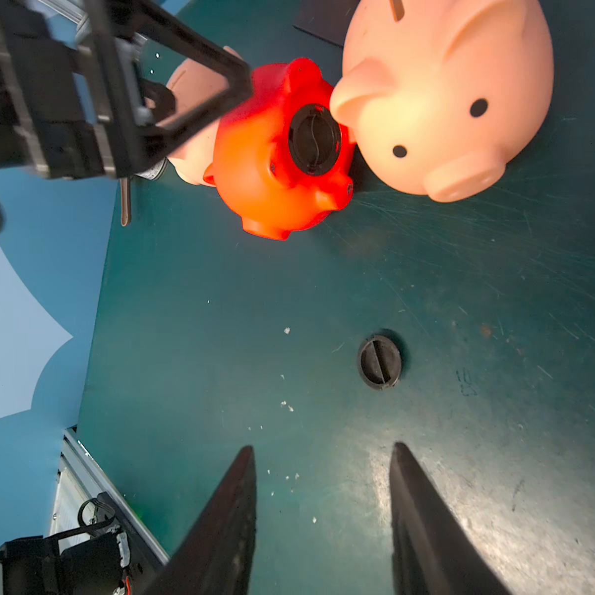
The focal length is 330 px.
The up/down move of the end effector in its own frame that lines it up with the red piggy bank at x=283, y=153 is 6.0 cm up.
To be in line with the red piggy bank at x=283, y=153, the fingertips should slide 2.2 cm left.
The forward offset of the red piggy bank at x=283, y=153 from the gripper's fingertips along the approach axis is 17.2 cm.
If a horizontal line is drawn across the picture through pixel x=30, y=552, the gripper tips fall above it.
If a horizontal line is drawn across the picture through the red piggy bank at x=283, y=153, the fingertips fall below it.
